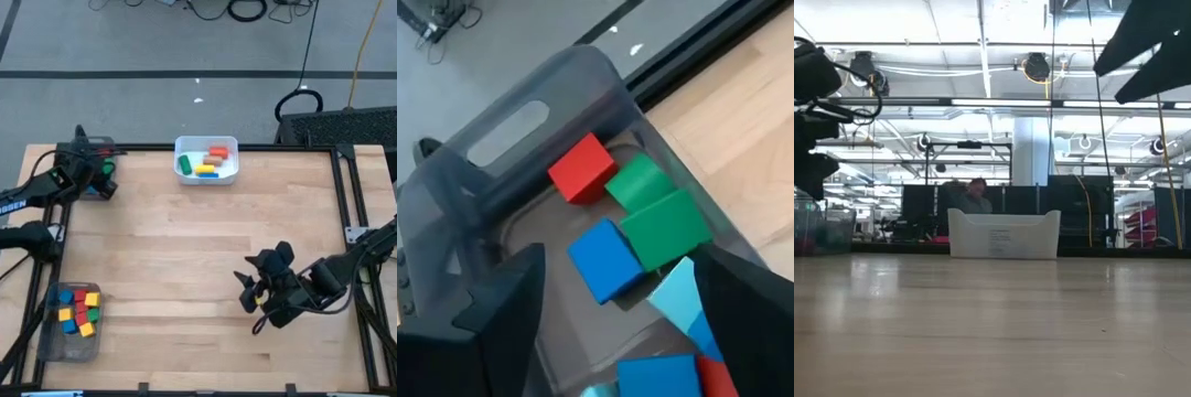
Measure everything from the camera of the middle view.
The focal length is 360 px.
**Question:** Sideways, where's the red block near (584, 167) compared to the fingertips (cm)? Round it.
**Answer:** 1 cm left, approximately.

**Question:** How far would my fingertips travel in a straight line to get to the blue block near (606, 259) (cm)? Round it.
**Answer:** It's 8 cm.

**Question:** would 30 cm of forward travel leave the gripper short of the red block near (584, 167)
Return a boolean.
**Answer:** False

